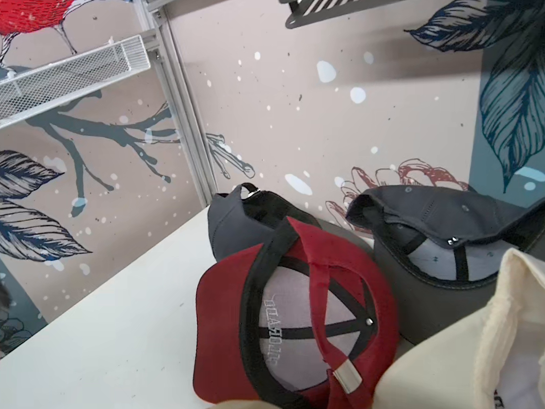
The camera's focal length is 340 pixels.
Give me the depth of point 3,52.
about 0.517 m
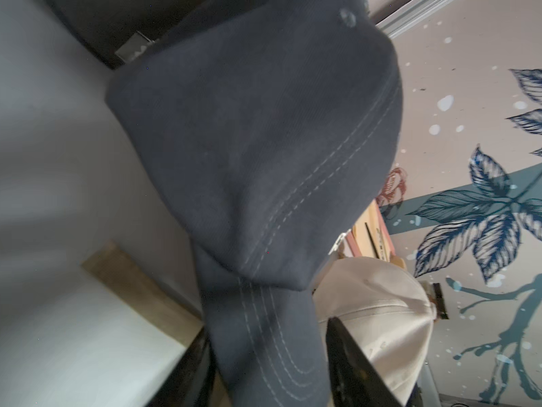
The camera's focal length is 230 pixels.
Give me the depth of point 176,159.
about 0.065 m
